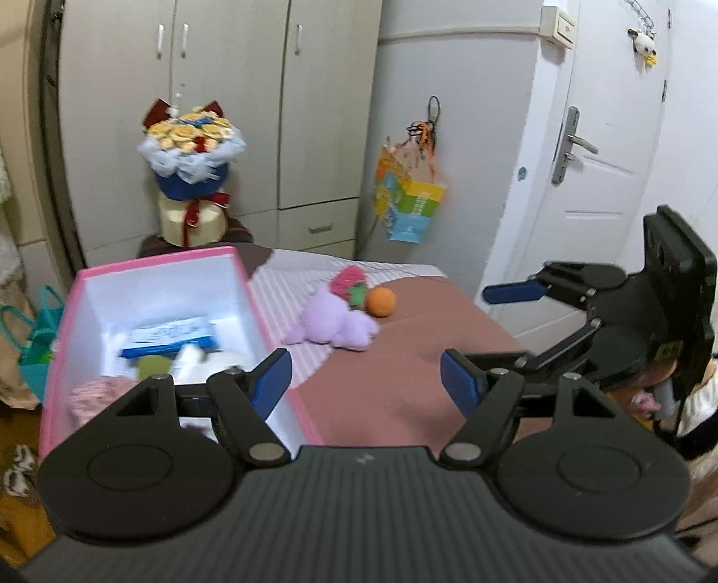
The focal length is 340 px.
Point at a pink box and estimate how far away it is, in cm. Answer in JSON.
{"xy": [118, 298], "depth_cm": 33.8}
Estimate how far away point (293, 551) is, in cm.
3.6
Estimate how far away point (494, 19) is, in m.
0.607
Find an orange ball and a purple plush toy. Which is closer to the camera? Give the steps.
Orange ball: at (380, 300), depth ≈ 47.6 cm
Purple plush toy: at (327, 320), depth ≈ 41.6 cm
Comparison: 41.6 < 47.6
Closer to the camera: purple plush toy
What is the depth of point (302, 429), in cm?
21.4
